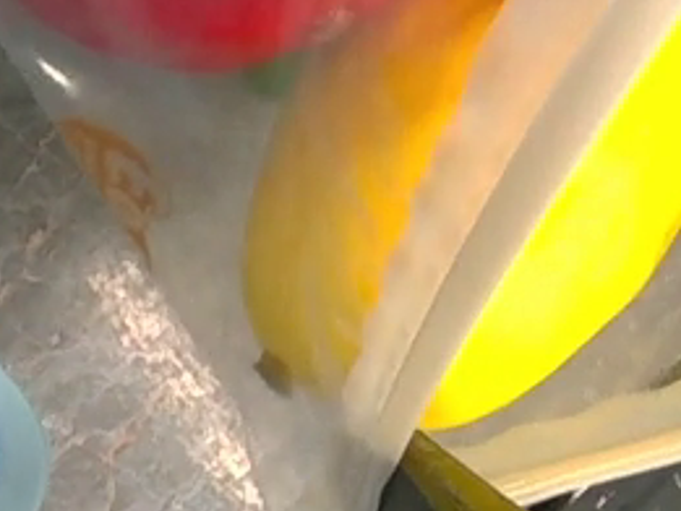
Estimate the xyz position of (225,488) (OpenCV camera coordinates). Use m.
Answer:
(-0.029, 0.057, 0.274)

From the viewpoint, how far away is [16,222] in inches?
9.65

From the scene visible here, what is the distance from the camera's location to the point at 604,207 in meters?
0.154

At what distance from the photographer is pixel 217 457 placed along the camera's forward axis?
0.272 m

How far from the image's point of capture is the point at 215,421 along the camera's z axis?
0.272m

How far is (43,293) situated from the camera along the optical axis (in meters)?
0.249

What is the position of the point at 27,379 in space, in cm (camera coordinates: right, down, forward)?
(-7.1, 2.8, 24.8)

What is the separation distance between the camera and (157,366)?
10.37 inches

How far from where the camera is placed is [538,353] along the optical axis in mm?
160

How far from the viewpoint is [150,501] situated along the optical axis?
0.867ft

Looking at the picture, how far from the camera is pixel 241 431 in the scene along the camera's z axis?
0.275 meters
